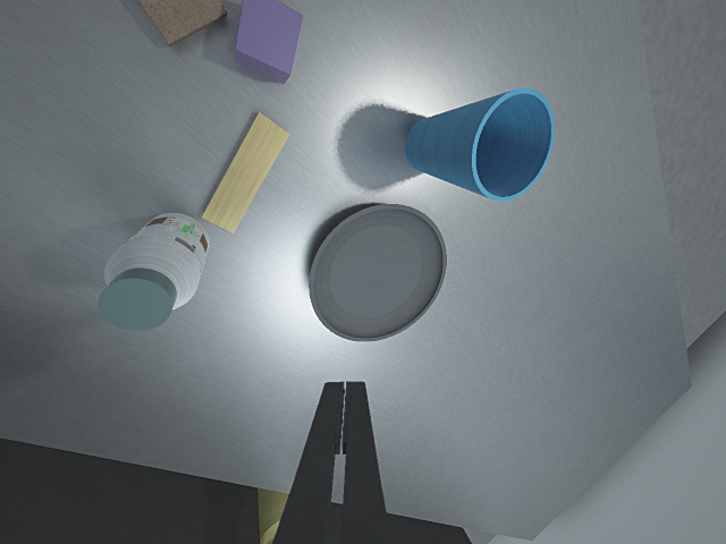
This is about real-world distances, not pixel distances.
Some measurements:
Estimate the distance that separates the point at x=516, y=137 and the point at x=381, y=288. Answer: 186 millimetres
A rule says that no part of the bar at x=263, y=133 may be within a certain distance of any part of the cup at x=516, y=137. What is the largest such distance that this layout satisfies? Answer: 106 millimetres
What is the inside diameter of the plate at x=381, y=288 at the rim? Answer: 147 millimetres
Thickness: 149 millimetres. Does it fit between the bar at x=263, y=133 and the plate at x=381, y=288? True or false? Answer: False
